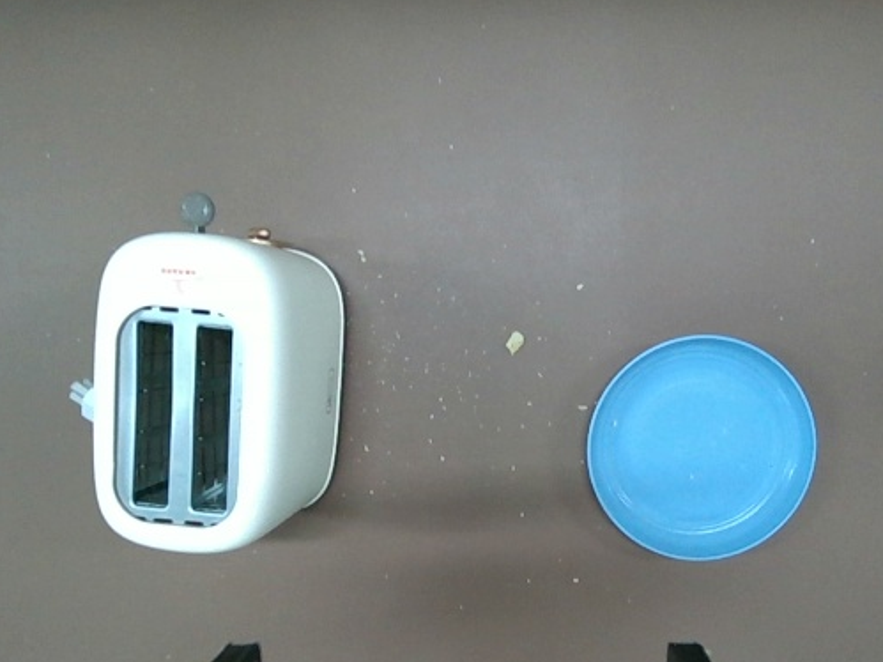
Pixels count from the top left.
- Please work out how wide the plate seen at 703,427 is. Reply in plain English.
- Maybe 196 mm.
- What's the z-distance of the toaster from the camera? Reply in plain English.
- 495 mm from the camera.
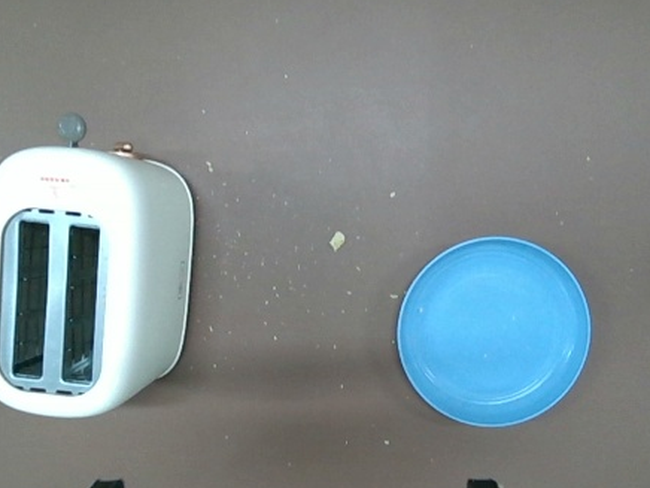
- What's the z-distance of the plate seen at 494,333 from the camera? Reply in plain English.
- 611 mm from the camera.
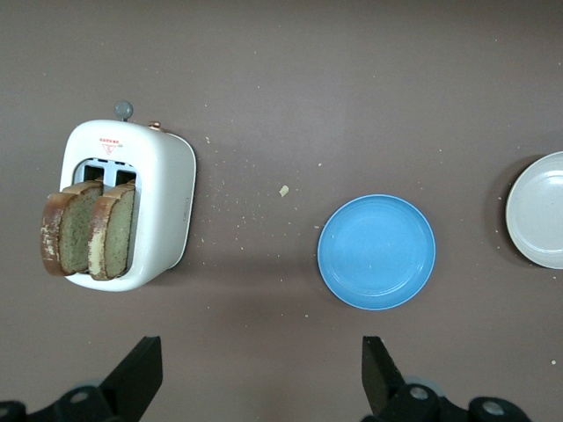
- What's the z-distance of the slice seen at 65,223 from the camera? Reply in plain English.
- 371 mm from the camera.
